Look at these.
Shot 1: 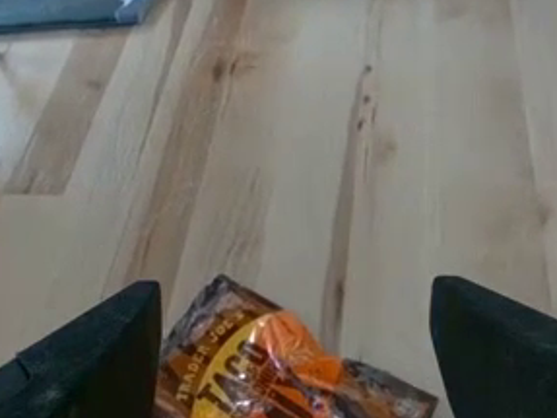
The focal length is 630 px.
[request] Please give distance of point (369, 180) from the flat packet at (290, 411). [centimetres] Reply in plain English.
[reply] Just about 13.8 centimetres.
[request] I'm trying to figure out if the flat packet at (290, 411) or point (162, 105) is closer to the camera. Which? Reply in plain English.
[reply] The flat packet at (290, 411) is nearer.
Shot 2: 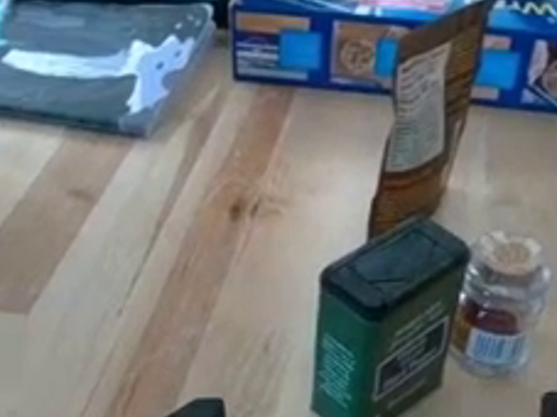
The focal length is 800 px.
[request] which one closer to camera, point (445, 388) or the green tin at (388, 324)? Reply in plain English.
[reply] That's the green tin at (388, 324).
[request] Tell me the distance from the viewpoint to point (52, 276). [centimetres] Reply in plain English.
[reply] Looks like 41.3 centimetres.
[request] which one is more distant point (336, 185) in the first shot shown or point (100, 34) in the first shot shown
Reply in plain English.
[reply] Point (100, 34) in the first shot shown lies farther out.
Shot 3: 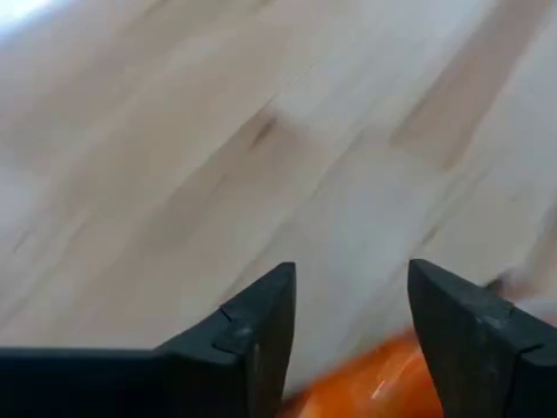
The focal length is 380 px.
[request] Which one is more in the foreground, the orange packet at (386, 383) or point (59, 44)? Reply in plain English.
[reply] The orange packet at (386, 383).
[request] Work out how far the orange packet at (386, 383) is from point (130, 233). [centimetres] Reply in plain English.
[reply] I'd say 10.6 centimetres.
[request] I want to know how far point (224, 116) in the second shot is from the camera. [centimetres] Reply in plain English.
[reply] I'd say 53.9 centimetres.
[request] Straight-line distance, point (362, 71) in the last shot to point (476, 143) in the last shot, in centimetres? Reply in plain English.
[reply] Roughly 6.5 centimetres in a straight line.
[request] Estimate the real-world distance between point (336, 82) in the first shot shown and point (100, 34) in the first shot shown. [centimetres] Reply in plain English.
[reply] Around 20.0 centimetres.
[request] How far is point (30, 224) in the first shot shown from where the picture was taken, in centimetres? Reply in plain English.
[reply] Estimated at 36.9 centimetres.
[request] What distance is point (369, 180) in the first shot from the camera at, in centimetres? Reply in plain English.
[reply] About 34.4 centimetres from the camera.
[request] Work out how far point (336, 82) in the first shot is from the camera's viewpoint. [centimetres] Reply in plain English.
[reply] 39.4 centimetres, roughly.
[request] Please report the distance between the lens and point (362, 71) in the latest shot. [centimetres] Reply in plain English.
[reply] Point (362, 71) in the latest shot sits about 18.4 centimetres away.
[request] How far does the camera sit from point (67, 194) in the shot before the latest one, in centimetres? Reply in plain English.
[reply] Around 46.8 centimetres.
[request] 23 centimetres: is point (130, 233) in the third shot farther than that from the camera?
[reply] No.
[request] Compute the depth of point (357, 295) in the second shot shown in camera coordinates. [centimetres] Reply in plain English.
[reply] About 28.7 centimetres from the camera.
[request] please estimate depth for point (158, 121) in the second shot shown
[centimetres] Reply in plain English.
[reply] About 53.0 centimetres.
